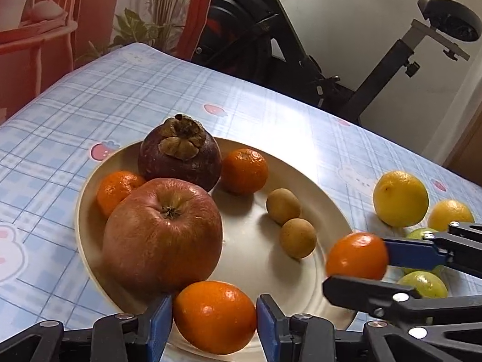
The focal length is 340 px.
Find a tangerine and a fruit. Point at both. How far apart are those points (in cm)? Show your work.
Tangerine: at (243, 166), depth: about 26.7 cm
Fruit: at (215, 315), depth: about 13.2 cm
Offset in the image plane: about 8.5 cm
Depth offset = 26.7 - 13.2 = 13.5 cm
Distance = sqrt(offset in the image plane^2 + depth offset^2) = sqrt(8.5^2 + 13.5^2) = 16.0 cm
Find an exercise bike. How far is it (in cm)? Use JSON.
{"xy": [246, 17], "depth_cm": 104.4}
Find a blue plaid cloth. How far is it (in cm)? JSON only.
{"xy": [24, 177], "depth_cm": 24.0}
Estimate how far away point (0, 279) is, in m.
0.179
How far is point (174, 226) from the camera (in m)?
0.168
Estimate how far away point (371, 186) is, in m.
0.373
